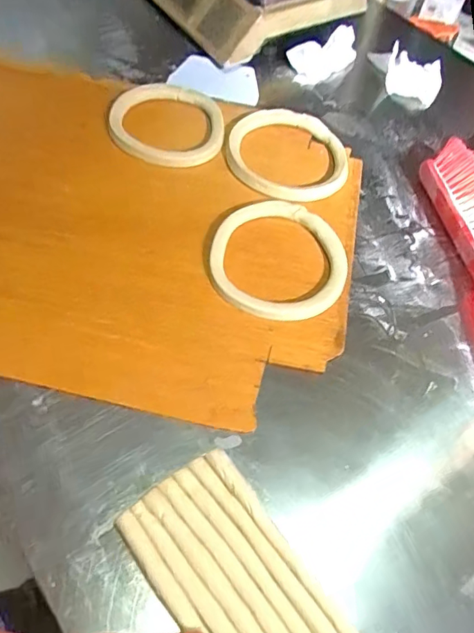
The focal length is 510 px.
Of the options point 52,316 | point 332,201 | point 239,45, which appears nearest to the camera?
point 52,316

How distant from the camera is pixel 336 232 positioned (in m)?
0.699

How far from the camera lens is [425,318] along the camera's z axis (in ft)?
2.098

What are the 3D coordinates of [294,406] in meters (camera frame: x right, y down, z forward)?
(0.062, 0.098, 0.556)

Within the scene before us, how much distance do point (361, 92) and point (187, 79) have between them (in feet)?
1.078

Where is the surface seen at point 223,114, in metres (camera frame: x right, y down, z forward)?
(-0.022, -0.319, 0.809)

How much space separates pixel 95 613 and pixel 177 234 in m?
0.425

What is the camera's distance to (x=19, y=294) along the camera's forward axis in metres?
0.591

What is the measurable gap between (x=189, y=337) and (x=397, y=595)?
323mm

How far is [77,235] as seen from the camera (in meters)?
0.629

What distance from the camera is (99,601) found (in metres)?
0.435

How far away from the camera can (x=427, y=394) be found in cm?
58.3

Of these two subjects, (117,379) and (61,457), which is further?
(117,379)

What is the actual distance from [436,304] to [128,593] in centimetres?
48.0

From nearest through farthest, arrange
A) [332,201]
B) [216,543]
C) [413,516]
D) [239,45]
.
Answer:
[216,543] < [413,516] < [332,201] < [239,45]

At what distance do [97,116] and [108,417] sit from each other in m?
0.495

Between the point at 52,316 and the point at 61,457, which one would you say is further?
the point at 52,316

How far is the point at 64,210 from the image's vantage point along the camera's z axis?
2.138ft

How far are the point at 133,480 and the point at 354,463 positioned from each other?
0.734ft

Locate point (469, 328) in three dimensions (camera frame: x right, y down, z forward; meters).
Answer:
(0.290, 0.015, 0.639)

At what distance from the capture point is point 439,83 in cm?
98.3

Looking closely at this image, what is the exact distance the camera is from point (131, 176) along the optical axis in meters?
0.710

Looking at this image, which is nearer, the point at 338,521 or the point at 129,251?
the point at 338,521
